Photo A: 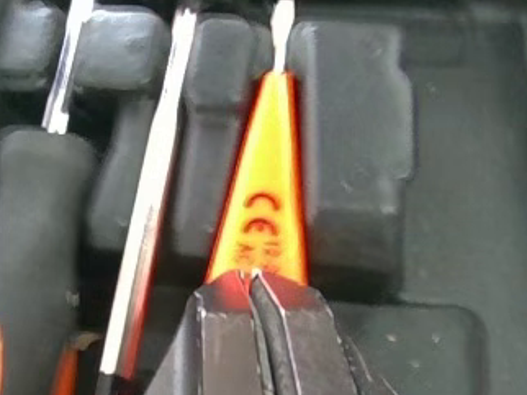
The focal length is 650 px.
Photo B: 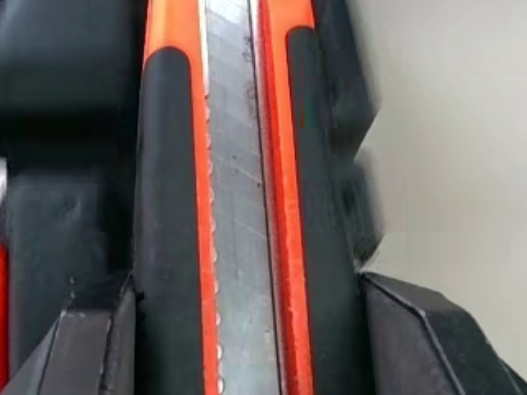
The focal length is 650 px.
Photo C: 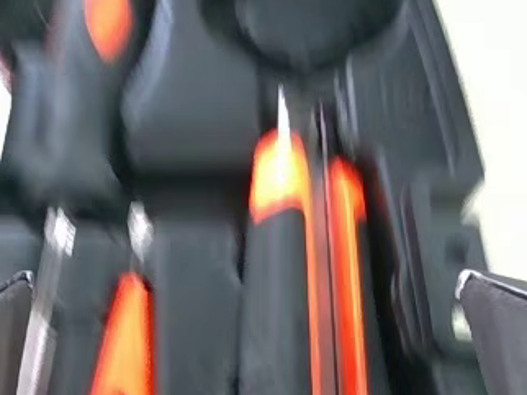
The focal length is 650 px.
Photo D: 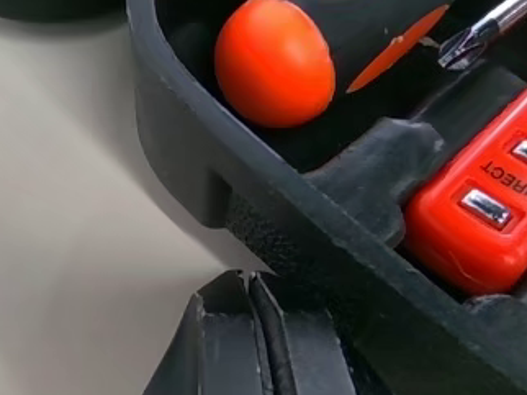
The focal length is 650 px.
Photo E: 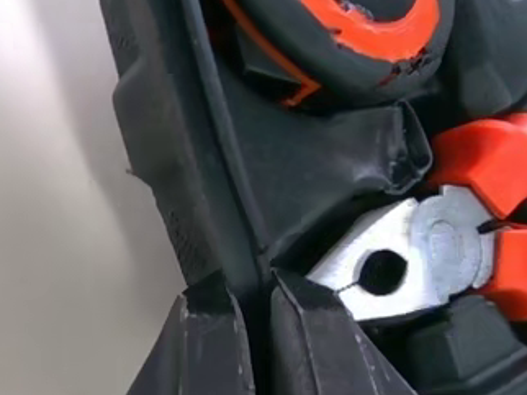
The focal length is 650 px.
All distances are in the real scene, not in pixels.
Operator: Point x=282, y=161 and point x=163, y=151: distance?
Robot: 0.8 inches
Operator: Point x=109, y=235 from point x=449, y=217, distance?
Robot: 2.5 inches
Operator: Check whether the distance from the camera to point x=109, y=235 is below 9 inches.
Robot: yep
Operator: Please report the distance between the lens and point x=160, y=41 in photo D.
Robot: 3.7 inches
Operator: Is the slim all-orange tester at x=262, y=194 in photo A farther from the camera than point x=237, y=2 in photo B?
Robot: nope
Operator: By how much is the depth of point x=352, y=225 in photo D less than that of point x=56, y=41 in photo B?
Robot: 1.8 inches
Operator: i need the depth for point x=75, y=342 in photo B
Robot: 3.1 inches
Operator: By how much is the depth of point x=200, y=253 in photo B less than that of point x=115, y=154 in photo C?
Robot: 2.7 inches
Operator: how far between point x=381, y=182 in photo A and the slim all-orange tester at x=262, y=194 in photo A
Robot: 0.8 inches
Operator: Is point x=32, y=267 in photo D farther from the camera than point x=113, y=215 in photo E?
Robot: nope
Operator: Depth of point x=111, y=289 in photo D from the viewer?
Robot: 4.0 inches
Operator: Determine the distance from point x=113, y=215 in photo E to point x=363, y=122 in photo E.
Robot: 2.0 inches
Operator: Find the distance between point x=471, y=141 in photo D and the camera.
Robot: 4.4 inches
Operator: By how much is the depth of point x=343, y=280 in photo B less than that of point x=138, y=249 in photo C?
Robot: 2.1 inches
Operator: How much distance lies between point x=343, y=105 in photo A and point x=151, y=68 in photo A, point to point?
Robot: 1.4 inches
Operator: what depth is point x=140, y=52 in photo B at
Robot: 5.0 inches
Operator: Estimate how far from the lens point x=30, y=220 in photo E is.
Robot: 4.7 inches
